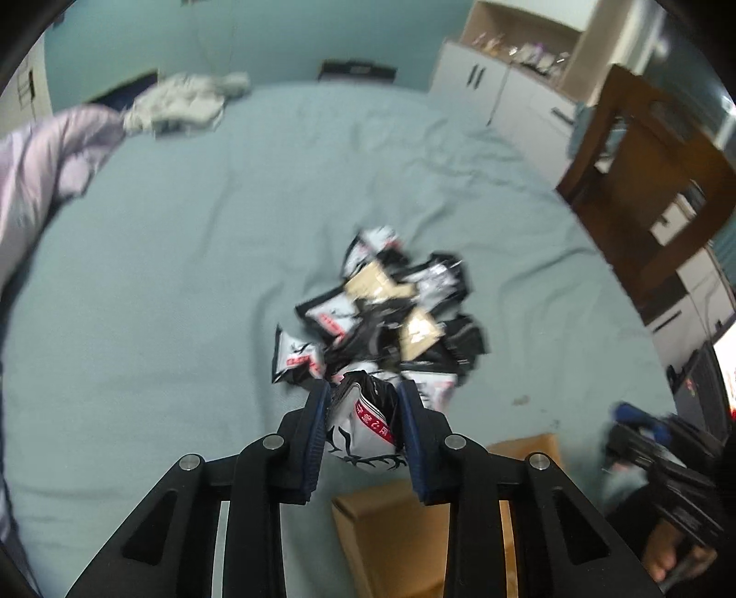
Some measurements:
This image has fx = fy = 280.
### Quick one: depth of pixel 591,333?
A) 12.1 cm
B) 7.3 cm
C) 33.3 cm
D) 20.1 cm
C

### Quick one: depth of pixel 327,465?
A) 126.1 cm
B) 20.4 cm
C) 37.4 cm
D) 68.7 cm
B

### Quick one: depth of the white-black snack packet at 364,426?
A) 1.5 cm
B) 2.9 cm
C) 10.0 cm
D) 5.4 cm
C

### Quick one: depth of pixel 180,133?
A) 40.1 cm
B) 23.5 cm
A

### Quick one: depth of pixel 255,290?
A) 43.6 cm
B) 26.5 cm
B

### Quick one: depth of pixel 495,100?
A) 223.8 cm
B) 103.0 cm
B

